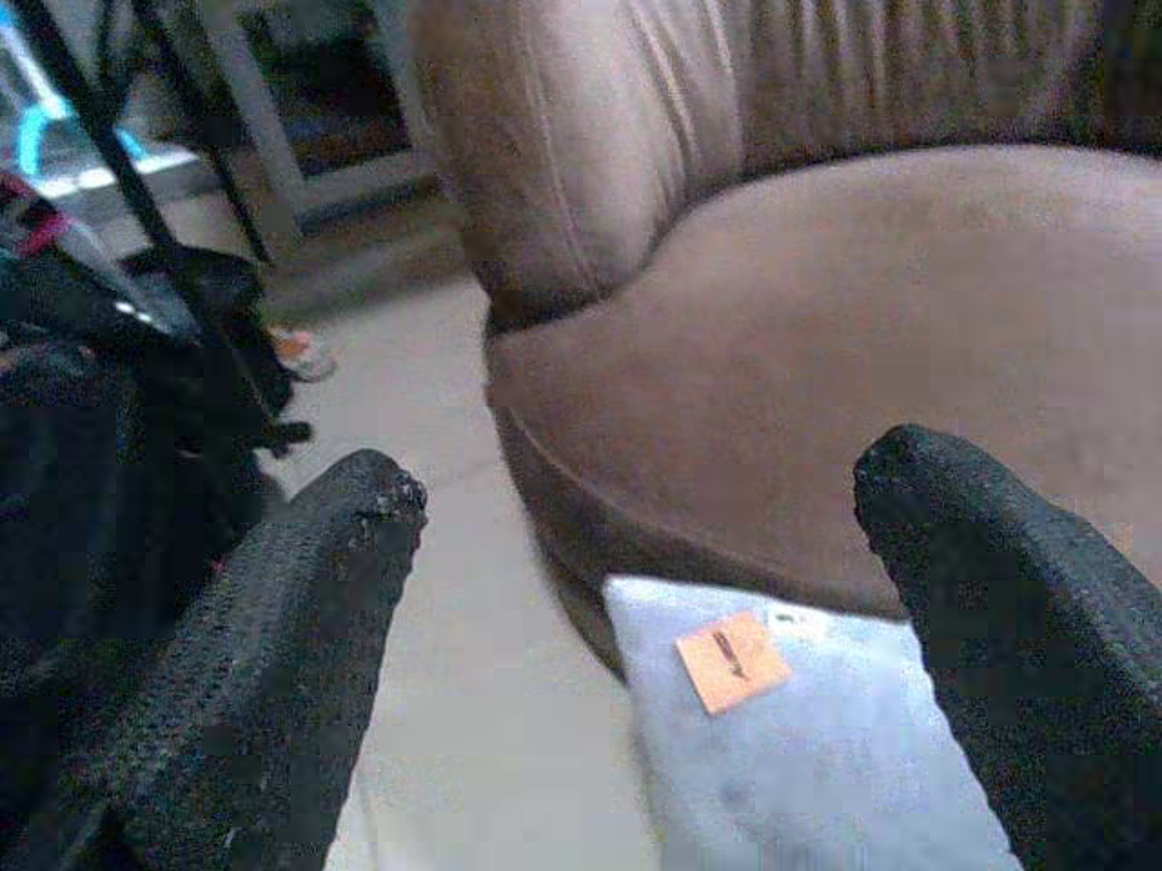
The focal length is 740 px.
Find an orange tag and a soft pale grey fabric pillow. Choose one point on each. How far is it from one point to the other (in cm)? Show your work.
Orange tag: at (732, 661), depth ≈ 41.7 cm
Soft pale grey fabric pillow: at (837, 770), depth ≈ 37.8 cm
Difference in the image plane ≈ 6.4 cm
Depth difference = 41.7 − 37.8 = 3.9 cm
Straight-line distance = √(difference in the image plane² + depth difference²) = √(6.4² + 3.9²) = 7.5 cm
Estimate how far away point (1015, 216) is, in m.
0.611
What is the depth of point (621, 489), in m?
0.505
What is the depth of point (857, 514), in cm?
10.8
